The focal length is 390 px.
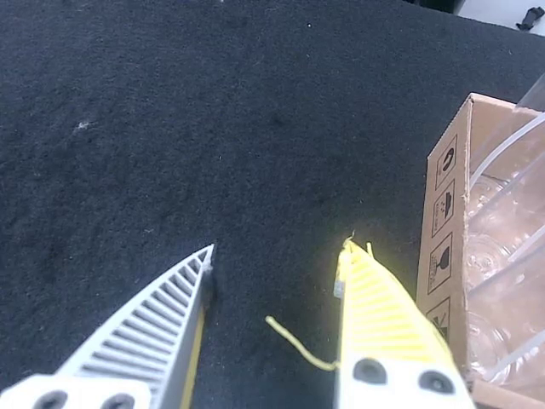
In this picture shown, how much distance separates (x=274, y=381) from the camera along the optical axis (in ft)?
0.551

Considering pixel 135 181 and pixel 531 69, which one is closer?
pixel 135 181

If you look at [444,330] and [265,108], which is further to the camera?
[265,108]

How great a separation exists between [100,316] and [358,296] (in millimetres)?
122

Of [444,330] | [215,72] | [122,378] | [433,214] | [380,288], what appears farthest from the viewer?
[215,72]

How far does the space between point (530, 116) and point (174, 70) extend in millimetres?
213

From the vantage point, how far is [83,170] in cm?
21.6

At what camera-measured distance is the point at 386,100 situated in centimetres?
27.7

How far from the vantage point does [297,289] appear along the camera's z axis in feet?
0.630

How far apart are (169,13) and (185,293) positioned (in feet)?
0.896

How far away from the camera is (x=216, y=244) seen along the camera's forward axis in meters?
0.200

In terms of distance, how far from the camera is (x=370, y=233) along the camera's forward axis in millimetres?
213

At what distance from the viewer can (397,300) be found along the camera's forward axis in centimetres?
10.3

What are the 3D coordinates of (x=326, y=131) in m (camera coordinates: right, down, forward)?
(0.042, -0.045, 0.254)

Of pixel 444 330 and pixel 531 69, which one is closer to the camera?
pixel 444 330

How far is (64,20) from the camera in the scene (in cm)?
28.6

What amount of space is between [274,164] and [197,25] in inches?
5.76

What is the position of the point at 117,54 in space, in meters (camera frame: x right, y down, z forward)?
(-0.102, -0.102, 0.272)

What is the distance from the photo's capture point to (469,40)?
1.085 ft

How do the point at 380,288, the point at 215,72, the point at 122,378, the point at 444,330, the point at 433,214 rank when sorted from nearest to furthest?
the point at 122,378
the point at 380,288
the point at 444,330
the point at 433,214
the point at 215,72

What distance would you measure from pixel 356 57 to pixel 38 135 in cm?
22.9

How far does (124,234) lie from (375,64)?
0.735 feet

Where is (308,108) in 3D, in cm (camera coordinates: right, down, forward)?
(3.2, -6.2, 26.5)
